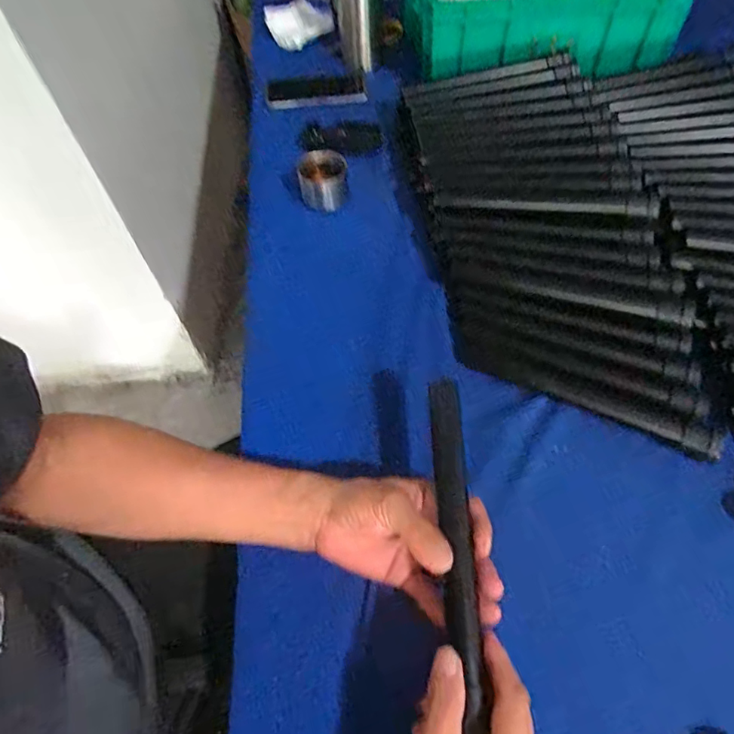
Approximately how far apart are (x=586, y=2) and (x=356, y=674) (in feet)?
2.907

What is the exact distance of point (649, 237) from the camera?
1.763ft

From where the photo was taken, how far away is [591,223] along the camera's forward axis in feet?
1.806

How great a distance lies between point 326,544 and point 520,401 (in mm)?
231

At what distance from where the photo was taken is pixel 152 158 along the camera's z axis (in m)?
1.060

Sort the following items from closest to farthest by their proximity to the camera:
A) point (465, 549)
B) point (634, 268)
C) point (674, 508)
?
1. point (465, 549)
2. point (674, 508)
3. point (634, 268)

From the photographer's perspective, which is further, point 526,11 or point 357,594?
point 526,11

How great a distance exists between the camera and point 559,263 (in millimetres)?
542

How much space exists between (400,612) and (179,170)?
3.317ft

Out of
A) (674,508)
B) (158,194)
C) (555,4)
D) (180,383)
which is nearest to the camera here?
(674,508)

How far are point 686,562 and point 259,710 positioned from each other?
14.32 inches

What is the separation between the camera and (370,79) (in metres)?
0.826

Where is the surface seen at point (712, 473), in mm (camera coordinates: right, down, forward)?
(312, 96, 439)

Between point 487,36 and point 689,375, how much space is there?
571 millimetres

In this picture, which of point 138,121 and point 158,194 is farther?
point 158,194

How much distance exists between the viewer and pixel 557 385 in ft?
1.652

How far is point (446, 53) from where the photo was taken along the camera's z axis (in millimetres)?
745

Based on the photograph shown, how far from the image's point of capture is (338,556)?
1.349ft

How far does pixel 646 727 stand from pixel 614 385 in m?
0.281

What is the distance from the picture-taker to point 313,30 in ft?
2.994

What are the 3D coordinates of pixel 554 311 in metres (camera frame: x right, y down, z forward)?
(0.200, -0.059, 0.526)

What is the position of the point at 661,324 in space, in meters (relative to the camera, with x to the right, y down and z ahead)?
(0.300, -0.043, 0.496)

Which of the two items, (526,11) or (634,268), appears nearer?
(634,268)
